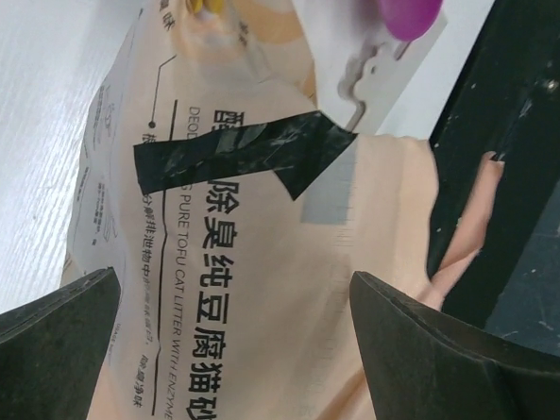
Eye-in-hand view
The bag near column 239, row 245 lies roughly 0.5 inches from the fingertips.
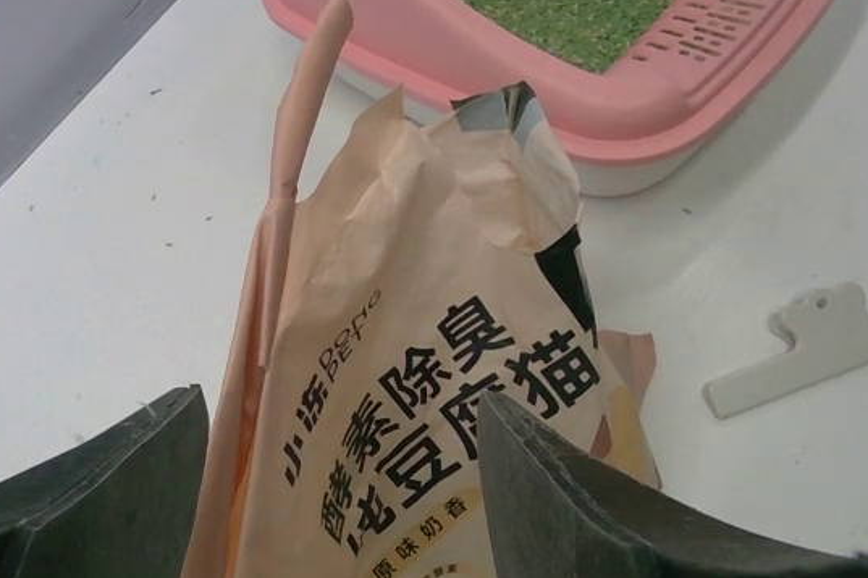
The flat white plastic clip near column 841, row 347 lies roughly 13.8 inches from the fingertips.
